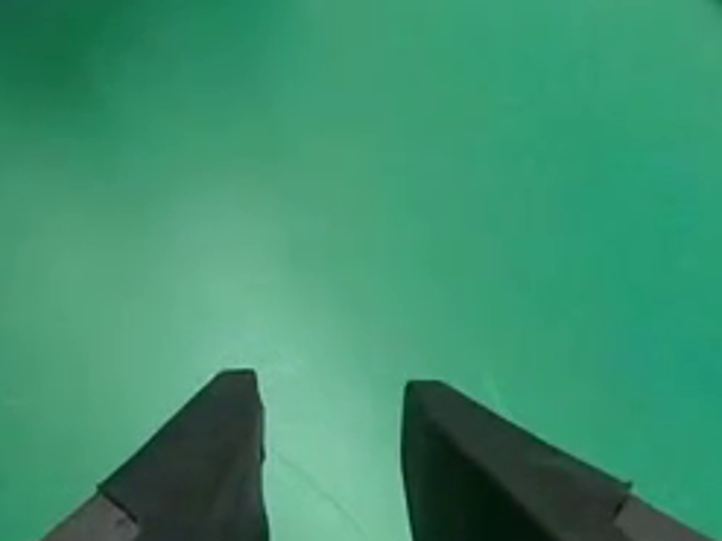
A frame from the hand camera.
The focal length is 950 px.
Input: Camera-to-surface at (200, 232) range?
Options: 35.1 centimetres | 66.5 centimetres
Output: 35.1 centimetres
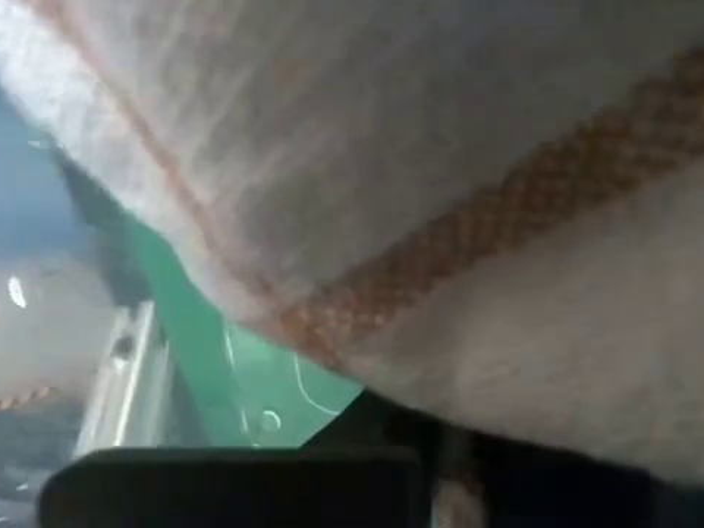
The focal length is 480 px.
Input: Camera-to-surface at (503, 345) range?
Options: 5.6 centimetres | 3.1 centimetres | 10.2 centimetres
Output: 5.6 centimetres
